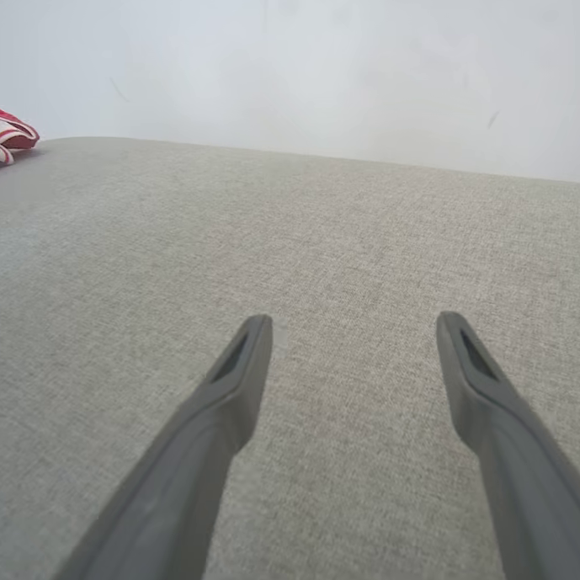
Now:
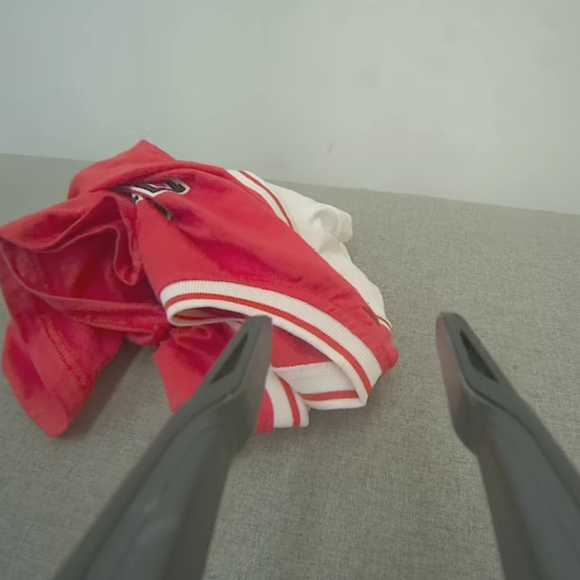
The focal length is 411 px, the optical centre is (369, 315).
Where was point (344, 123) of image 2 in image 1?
[517, 79]
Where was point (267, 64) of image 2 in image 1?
[415, 2]
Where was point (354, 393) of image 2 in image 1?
moved
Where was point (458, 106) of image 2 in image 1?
out of view
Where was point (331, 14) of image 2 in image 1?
out of view
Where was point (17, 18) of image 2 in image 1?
out of view
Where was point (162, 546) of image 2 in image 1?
on the gripper
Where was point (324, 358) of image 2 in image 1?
moved
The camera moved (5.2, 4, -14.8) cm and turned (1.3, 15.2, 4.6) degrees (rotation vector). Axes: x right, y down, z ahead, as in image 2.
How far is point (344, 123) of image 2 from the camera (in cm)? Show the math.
Same point in image 1: (517, 79)
Lens distortion: small
Corrected for the turn = (517, 79) rotated by (-1.3, -15.2, -4.6) degrees = (384, 97)
Parallax in x = 384 − 344 = 40 px
Pixels from centre = 384 − 369 = 15 px
Depth = (focal length × move right − pixels from centre × move ahead) / parallax = (411 × 5.2 − 15 × (-14.8)) / 40 = (2137.2 − (-222)) / 40 = 2359.2 / 40 = 59.0 cm
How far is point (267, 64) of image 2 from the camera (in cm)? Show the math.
Same point in image 1: (415, 2)
Lens distortion: small
Corrected for the turn = (415, 2) rotated by (-1.3, -15.2, -4.6) degrees = (281, 14)
Parallax in y = 14 − 64 = -50 px
Pixels from centre = 14 − 315 = -301 px
Depth = (focal length × move down − pixels from centre × move ahead) / parallax = (411 × 4 − (-301) × (-14.8)) / (-50) = (1644 − 4454.8) / (-50) = -2810.8 / (-50) = 56.2 cm
